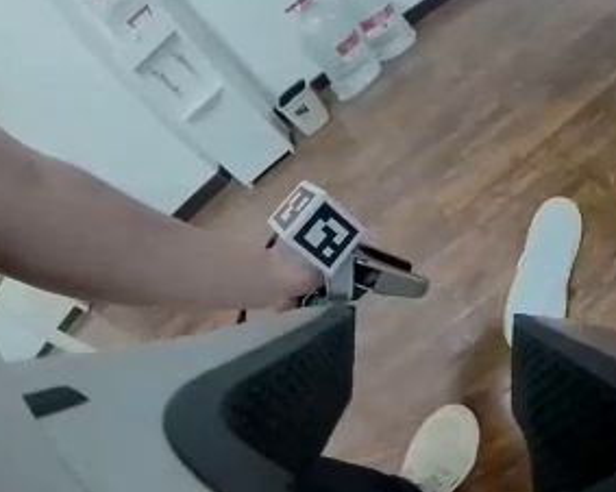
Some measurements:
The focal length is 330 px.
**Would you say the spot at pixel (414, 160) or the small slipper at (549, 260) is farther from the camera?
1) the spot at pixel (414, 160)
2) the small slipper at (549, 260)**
1) the spot at pixel (414, 160)

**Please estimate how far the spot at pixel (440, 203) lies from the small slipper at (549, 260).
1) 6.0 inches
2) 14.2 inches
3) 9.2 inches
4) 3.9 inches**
2) 14.2 inches

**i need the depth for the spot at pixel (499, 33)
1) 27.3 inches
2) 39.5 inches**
2) 39.5 inches

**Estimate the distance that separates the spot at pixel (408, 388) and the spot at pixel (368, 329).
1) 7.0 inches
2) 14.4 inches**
1) 7.0 inches

